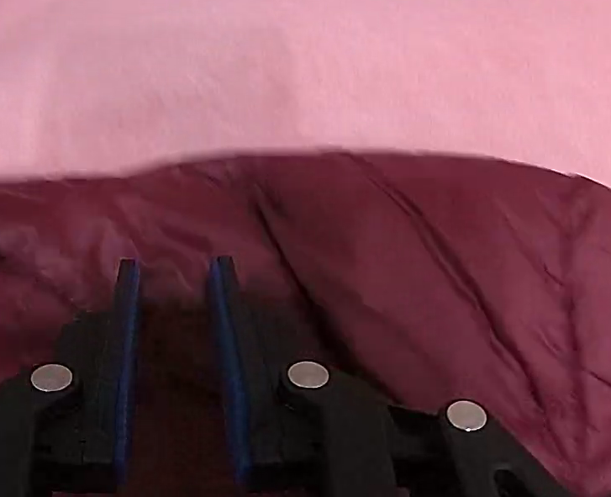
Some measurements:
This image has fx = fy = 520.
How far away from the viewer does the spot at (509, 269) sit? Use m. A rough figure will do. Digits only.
0.12
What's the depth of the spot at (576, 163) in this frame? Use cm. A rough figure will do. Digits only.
15
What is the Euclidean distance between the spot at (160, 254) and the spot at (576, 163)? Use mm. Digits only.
130
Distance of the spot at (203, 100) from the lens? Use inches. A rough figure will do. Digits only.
7
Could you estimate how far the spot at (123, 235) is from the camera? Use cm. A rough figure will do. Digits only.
14
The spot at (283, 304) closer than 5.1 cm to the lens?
no
